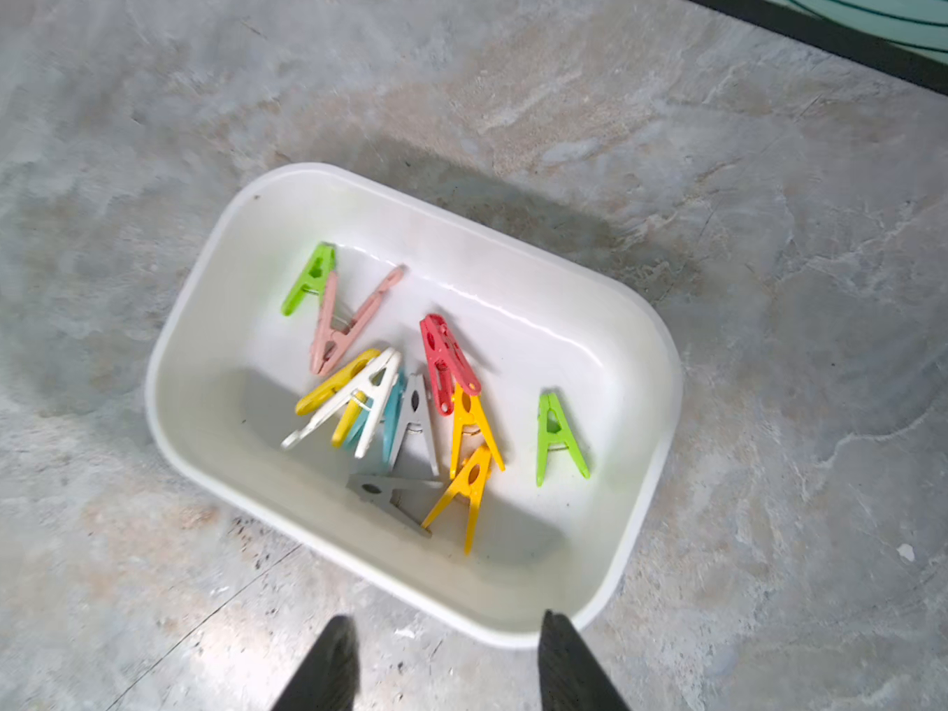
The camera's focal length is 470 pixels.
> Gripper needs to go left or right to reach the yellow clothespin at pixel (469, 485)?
right
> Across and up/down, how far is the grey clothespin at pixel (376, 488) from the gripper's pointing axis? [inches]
left: 1.4, then down: 3.5
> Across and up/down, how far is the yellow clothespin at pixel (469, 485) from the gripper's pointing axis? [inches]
right: 0.7, then down: 3.3
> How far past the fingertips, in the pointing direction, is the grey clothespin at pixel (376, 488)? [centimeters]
15.5
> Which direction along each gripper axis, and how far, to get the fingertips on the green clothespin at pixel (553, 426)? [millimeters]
right: 66, then down: 61, then forward: 172
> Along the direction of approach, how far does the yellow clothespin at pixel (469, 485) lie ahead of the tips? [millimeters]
151
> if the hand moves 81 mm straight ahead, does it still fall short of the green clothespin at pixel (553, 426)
yes
